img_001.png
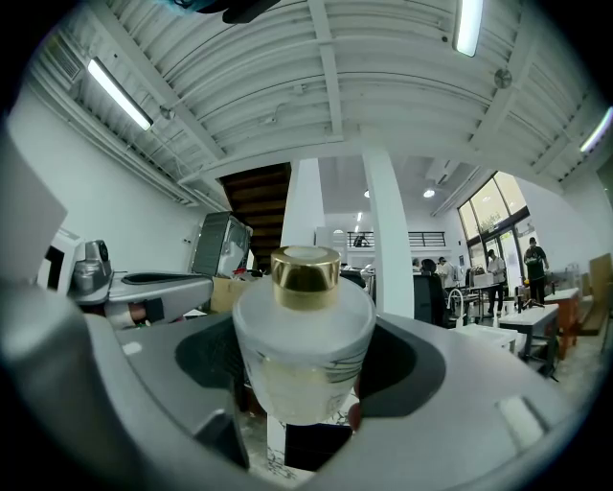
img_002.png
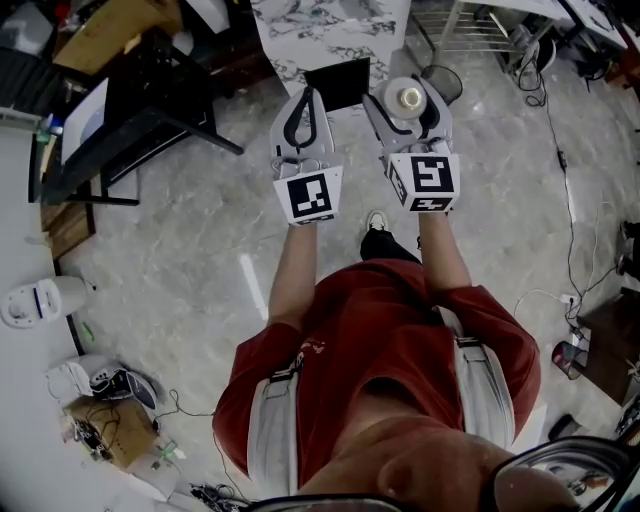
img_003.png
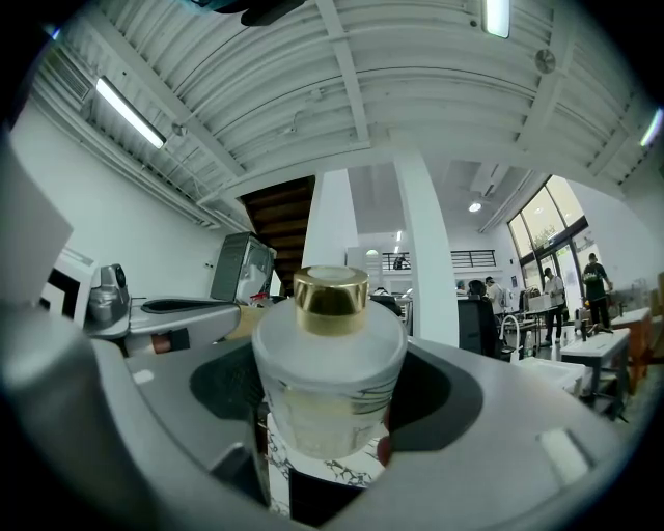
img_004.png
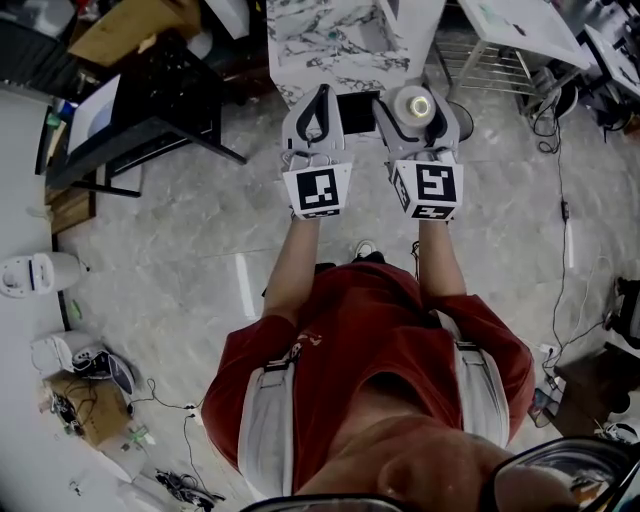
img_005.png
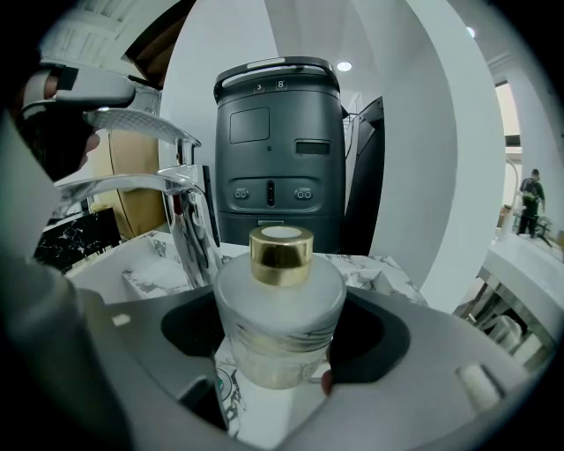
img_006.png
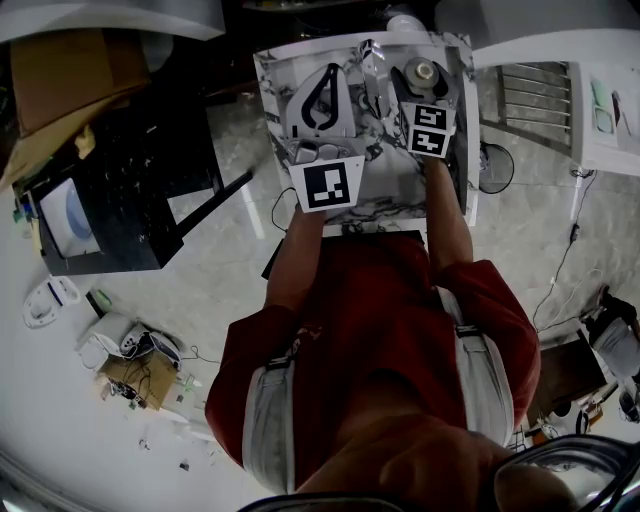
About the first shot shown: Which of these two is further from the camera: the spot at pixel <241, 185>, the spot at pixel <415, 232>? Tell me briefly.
The spot at pixel <415, 232> is further.
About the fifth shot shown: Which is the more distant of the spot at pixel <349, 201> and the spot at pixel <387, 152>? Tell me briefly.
The spot at pixel <349, 201> is further.
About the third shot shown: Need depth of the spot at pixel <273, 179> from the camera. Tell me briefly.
5.7 ft, roughly.
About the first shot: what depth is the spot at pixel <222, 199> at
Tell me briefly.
Maybe 8.7 ft.
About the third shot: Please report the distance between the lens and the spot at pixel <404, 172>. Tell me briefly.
The spot at pixel <404, 172> sits about 3.4 ft away.
